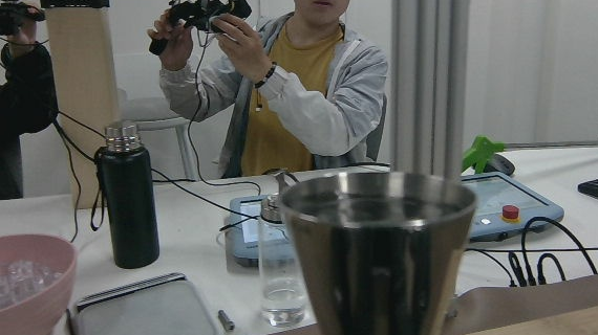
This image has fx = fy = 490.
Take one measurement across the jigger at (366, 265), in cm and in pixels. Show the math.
Physical size ≈ 3.4 cm
Endpoints: (301, 265), (457, 265)
Size in the image = 457 − 301 = 156 px
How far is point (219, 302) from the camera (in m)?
0.68
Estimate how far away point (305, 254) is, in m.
0.11
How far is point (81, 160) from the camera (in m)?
0.93
